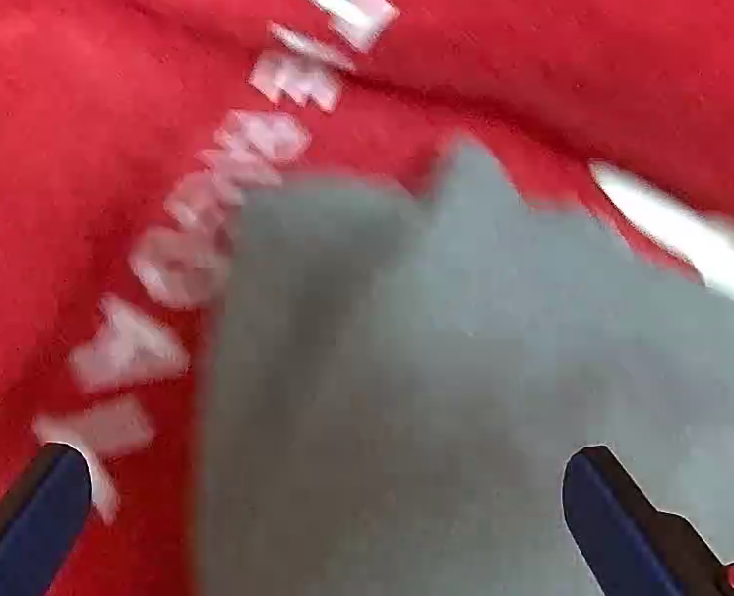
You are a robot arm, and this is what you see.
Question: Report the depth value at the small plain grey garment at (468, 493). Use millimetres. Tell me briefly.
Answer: The depth is 174 mm.

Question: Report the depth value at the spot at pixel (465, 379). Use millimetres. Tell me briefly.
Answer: The depth is 199 mm.

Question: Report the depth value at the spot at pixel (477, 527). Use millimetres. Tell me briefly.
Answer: The depth is 169 mm.

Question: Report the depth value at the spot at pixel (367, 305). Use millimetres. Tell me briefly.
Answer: The depth is 199 mm.

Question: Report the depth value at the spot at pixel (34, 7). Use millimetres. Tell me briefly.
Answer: The depth is 253 mm.

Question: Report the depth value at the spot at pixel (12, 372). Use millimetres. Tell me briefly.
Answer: The depth is 180 mm.

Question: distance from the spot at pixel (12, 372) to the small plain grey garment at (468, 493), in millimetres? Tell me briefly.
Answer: About 155 mm apart.

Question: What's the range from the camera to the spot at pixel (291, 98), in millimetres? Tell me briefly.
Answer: It's roughly 296 mm from the lens.

